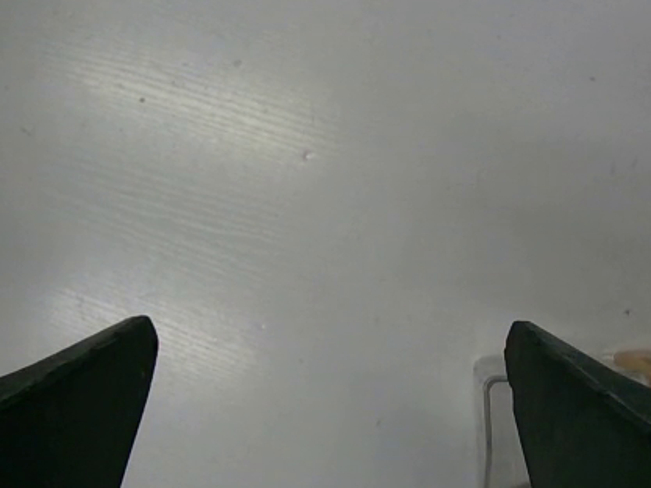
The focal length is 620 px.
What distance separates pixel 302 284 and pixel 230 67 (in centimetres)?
13.7

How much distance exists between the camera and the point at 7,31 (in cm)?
38.7

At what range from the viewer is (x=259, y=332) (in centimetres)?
37.5

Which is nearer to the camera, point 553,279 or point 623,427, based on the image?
point 623,427

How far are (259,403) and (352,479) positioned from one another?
0.239 ft

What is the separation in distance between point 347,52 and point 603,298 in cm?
21.0

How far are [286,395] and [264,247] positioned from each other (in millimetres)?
91

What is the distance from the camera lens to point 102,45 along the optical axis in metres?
0.381

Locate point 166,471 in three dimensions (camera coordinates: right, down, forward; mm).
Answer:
(-99, 142, 381)

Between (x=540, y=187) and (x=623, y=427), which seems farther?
(x=540, y=187)

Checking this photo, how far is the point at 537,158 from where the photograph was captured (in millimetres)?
357

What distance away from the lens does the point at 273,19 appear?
1.216 feet

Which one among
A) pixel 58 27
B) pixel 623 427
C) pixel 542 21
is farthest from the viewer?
pixel 58 27

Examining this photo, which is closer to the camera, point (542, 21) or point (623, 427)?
point (623, 427)

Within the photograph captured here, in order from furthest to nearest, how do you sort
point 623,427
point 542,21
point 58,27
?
1. point 58,27
2. point 542,21
3. point 623,427

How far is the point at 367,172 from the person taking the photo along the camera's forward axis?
0.367m

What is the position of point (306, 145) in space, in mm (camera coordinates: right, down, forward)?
(-11, -59, 370)

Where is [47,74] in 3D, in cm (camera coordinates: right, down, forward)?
(-17.1, -10.5, 38.5)

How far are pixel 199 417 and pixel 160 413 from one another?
25 mm

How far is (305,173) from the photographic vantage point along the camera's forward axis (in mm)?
371

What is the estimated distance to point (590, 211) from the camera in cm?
35.4

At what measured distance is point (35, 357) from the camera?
1.277 feet

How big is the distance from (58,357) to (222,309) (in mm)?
260
